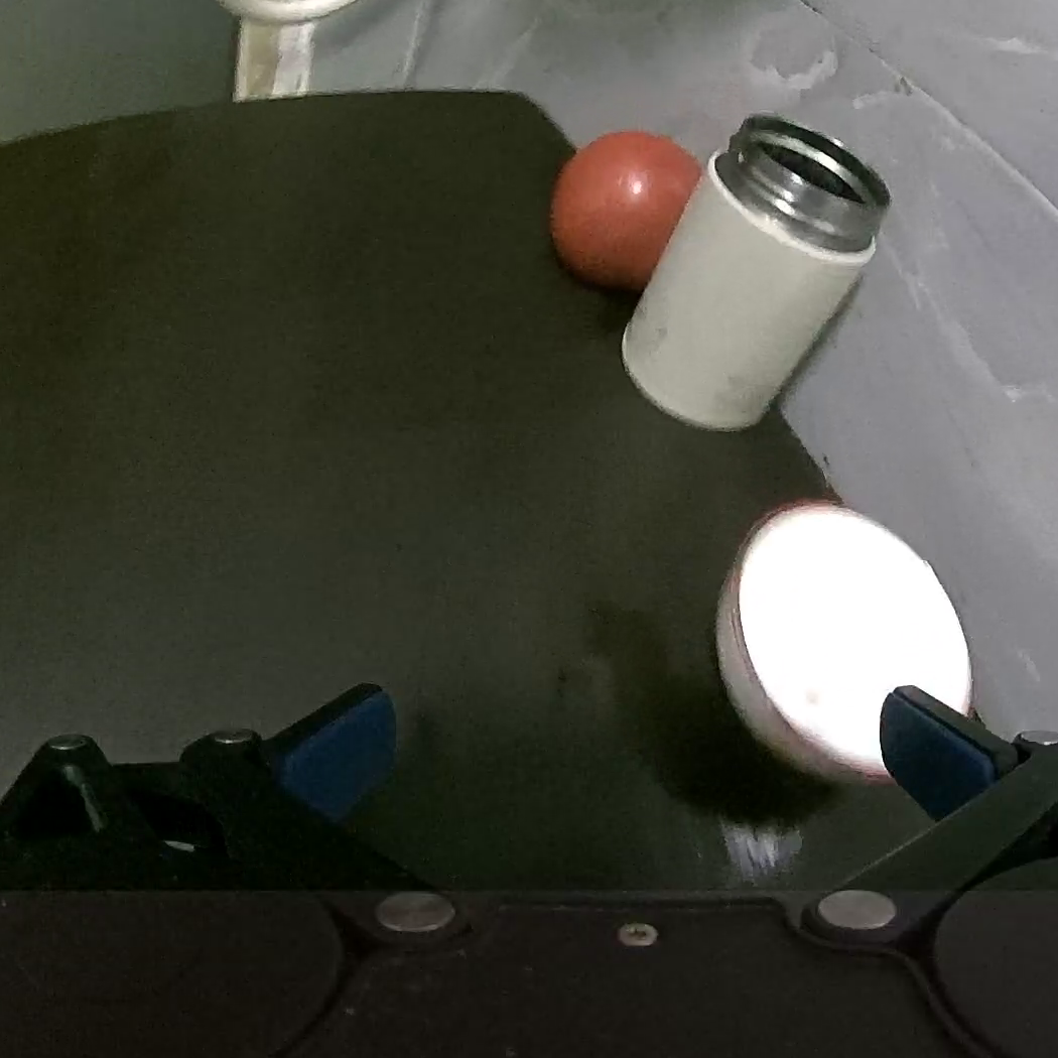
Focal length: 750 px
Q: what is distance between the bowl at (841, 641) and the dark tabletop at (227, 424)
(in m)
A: approx. 0.204 m
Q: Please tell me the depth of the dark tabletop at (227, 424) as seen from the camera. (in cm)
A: approx. 21.6 cm
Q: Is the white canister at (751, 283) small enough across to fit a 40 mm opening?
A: no
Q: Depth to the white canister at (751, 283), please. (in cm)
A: approx. 24.0 cm
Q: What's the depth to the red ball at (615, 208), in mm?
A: approx. 276 mm
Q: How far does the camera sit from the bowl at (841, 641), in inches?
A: approx. 8.4 in
